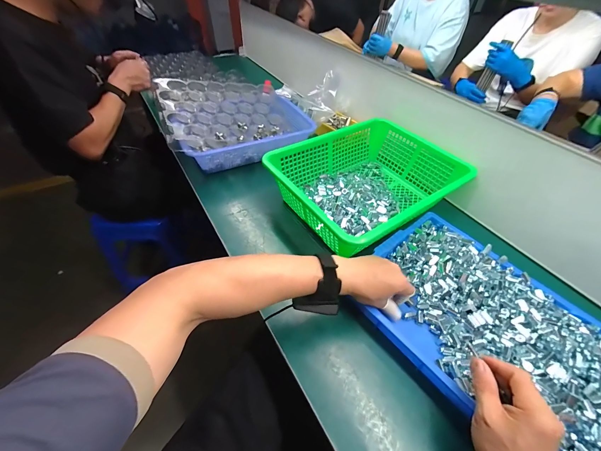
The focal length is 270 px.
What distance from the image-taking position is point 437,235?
537 millimetres

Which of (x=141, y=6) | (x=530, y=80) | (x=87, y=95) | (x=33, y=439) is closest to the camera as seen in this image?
(x=33, y=439)

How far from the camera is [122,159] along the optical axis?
82.9 cm

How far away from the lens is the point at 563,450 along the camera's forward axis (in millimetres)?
337

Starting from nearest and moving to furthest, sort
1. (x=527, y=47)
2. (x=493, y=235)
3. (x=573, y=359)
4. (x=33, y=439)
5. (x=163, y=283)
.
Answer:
(x=33, y=439) → (x=163, y=283) → (x=573, y=359) → (x=493, y=235) → (x=527, y=47)

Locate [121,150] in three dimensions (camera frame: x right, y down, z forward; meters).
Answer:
(-0.564, -0.235, 0.836)

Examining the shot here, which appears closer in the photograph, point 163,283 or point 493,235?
point 163,283

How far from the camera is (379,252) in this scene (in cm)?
50.5

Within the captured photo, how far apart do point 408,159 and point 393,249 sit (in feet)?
0.98

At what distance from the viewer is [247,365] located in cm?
49.5

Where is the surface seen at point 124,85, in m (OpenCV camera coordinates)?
(-0.496, -0.393, 0.749)

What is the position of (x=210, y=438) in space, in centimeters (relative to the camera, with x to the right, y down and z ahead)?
(-14.6, 34.5, 43.0)

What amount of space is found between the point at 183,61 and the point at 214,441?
1366mm

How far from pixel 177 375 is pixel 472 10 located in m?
1.78

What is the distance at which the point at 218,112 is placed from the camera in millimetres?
742

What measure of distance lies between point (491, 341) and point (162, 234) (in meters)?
1.02

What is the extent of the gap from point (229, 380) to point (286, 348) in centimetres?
12.8

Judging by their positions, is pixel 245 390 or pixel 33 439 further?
pixel 245 390

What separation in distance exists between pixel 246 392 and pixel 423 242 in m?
0.43

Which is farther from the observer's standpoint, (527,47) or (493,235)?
(527,47)

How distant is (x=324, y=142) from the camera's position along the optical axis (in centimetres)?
65.7

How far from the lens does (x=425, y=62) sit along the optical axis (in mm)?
1322

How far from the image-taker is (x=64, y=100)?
77.4 centimetres
